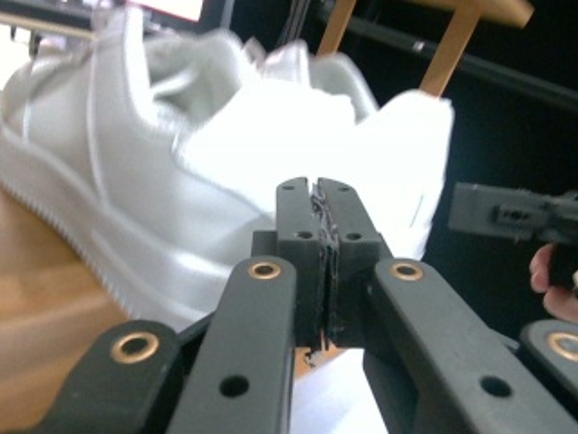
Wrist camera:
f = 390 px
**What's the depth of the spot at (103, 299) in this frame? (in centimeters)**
16.5 centimeters

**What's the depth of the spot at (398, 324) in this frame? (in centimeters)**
6.4 centimeters

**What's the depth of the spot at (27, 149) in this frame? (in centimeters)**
18.9 centimeters

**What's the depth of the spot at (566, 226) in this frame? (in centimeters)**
18.6 centimeters

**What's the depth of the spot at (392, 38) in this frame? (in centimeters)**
128.7 centimeters

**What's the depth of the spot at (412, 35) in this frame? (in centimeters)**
126.2 centimeters

